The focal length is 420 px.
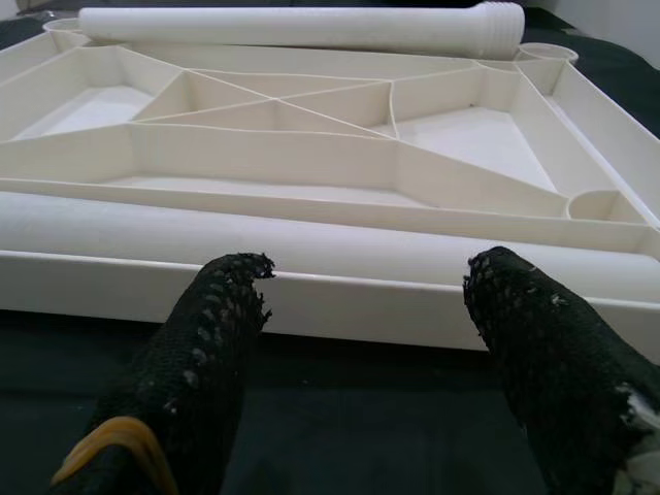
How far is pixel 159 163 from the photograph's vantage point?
0.257 m

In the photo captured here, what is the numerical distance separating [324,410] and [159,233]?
8.7 centimetres

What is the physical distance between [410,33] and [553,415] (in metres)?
0.380

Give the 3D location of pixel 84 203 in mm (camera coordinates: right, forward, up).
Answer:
(-94, 159, 15)

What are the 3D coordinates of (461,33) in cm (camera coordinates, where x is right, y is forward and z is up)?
(11.9, 37.5, 19.0)

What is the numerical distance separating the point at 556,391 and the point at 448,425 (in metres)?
0.092

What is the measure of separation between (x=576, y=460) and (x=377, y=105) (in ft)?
0.967

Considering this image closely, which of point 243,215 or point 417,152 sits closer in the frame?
point 243,215

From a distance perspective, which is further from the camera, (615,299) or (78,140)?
(78,140)

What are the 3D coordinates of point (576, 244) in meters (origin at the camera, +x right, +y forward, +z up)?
(0.100, 0.168, 0.000)

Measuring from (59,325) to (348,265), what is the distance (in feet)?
0.407

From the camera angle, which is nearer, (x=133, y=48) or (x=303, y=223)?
(x=303, y=223)

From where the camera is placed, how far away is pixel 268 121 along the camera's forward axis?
0.918 feet

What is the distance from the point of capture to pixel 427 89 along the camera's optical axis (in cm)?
33.9

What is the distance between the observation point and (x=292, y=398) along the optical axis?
0.503 feet

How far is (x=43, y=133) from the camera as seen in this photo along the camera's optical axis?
289 millimetres

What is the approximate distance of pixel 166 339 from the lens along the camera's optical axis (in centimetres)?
6.4

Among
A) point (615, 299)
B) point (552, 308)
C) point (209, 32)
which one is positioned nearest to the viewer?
point (552, 308)

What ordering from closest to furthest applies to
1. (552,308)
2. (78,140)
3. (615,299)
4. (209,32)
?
(552,308), (615,299), (78,140), (209,32)

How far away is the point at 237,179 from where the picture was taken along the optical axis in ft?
0.852

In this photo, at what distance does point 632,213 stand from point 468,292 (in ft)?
0.444

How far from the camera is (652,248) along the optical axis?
16.2 cm

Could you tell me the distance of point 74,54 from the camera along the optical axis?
1.181ft
